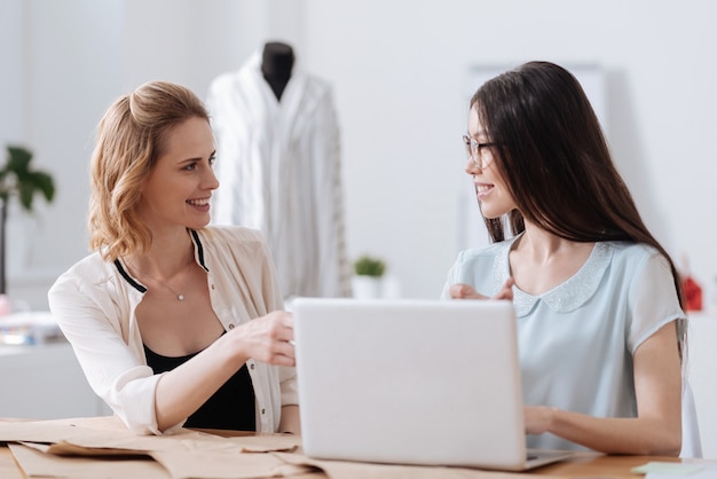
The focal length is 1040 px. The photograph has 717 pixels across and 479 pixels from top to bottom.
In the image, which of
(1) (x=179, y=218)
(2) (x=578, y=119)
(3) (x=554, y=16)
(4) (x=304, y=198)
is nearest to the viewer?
(2) (x=578, y=119)

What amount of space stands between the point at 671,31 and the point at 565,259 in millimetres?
3263

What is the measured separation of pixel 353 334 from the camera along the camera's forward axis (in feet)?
4.95

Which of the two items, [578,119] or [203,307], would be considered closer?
[578,119]

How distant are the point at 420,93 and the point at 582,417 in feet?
13.3

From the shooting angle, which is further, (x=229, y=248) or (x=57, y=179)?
(x=57, y=179)

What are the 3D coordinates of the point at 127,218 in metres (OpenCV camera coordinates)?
(-0.51, -0.05, 2.28)

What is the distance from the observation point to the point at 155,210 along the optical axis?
92.0 inches

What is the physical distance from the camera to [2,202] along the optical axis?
444cm

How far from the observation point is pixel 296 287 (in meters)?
4.04

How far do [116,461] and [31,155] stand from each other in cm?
314

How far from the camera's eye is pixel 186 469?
1.58m

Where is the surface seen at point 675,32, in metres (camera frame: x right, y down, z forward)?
(1.50, -0.98, 4.91)

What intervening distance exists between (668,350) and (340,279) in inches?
90.9

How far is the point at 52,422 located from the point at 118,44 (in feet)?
11.7

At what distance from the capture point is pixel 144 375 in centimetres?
201

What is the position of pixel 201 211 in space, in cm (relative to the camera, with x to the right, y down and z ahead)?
(-35, -6, 233)

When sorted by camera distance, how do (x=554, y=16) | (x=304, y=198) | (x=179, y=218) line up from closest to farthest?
1. (x=179, y=218)
2. (x=304, y=198)
3. (x=554, y=16)

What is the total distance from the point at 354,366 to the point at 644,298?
2.04 ft

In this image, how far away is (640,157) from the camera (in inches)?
197

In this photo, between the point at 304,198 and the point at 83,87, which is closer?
the point at 304,198

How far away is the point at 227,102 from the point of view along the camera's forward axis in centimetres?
405

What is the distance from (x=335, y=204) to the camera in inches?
163
